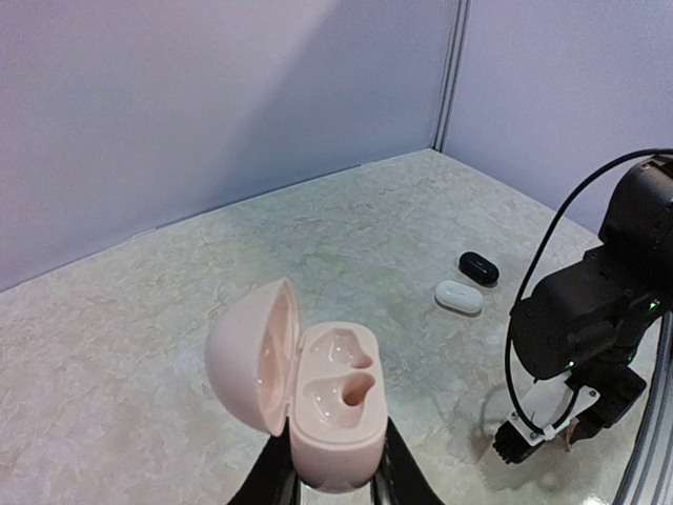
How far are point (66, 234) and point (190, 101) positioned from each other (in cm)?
28.5

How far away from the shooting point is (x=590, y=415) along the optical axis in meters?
0.233

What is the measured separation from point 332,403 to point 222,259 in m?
0.451

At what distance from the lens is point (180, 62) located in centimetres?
44.9

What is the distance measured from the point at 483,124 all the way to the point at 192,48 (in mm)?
736

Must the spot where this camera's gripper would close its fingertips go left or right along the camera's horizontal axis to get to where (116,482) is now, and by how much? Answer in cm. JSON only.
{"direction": "left", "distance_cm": 19.6}

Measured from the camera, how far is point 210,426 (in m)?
0.299

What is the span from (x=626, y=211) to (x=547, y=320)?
0.293ft

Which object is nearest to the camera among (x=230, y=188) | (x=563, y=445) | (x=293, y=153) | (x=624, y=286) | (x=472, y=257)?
(x=624, y=286)

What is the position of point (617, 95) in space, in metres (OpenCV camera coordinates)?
(0.614, -0.329, 0.556)

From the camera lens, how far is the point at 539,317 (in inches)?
7.73

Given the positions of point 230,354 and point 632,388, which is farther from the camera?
point 632,388

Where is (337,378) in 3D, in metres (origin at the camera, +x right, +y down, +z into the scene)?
(0.001, 0.030, 0.078)

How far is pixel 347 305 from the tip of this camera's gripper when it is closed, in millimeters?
354

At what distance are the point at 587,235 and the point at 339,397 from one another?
31.53 inches

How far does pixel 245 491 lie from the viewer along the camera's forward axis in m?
0.063

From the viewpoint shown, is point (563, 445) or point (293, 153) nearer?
point (563, 445)

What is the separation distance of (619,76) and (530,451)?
30.10 inches

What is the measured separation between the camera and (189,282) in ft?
1.483

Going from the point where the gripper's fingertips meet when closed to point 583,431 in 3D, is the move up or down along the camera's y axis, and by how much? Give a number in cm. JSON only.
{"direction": "down", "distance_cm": 11.3}

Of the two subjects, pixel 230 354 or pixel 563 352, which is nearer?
pixel 230 354

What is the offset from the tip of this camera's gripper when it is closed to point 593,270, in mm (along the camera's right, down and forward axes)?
(166, -38, 96)

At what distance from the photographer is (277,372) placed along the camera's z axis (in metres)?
0.076

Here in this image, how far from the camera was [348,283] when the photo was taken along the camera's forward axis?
18.88 inches

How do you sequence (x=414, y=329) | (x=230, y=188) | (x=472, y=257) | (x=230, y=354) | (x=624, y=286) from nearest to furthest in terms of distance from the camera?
(x=230, y=354) → (x=624, y=286) → (x=414, y=329) → (x=472, y=257) → (x=230, y=188)

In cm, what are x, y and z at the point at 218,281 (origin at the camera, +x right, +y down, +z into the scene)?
(-15.3, 4.5, 45.9)

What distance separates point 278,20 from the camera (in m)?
0.510
